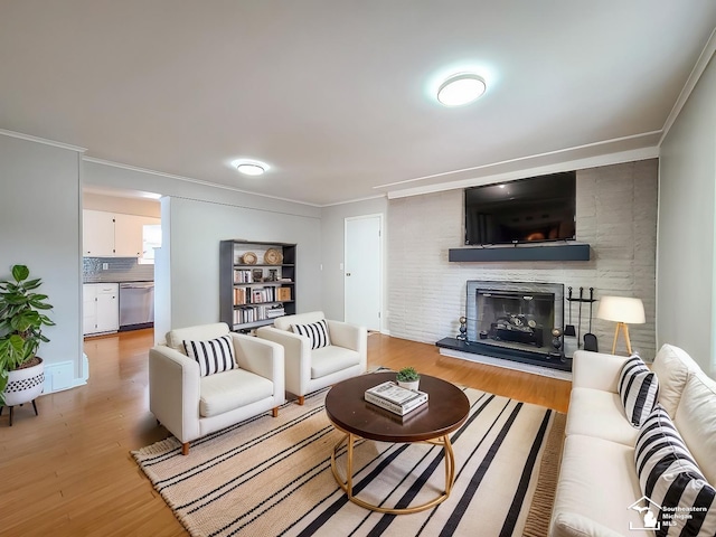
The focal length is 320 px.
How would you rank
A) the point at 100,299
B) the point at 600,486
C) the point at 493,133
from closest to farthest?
1. the point at 600,486
2. the point at 493,133
3. the point at 100,299

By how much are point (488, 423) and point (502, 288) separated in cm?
225

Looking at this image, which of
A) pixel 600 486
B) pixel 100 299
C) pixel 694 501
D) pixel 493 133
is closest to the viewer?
pixel 694 501

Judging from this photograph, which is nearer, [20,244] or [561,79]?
[561,79]

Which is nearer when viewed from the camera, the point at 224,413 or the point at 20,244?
the point at 224,413

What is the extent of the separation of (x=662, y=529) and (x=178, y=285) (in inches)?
195

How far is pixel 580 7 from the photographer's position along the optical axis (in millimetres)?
1531

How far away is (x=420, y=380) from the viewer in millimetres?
2348

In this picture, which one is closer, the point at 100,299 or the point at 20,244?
the point at 20,244

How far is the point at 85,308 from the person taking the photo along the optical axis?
539 cm

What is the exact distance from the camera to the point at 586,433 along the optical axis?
171 centimetres

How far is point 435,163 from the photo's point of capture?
12.8 ft

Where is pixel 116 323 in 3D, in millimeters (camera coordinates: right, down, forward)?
(-4386, 1008, 5793)

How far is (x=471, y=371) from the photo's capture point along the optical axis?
383 cm

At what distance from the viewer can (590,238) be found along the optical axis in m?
3.76

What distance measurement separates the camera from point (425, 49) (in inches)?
71.9

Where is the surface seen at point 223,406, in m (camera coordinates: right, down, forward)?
(-0.94, 0.96, 2.22)

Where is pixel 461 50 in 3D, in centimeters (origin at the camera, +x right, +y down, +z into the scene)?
(60, -126, 184)

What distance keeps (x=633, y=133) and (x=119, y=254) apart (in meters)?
7.55

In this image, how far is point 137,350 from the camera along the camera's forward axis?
15.4 feet

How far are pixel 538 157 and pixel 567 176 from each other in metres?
0.52

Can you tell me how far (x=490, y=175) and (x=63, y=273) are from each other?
16.8 feet

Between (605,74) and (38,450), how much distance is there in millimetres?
4566
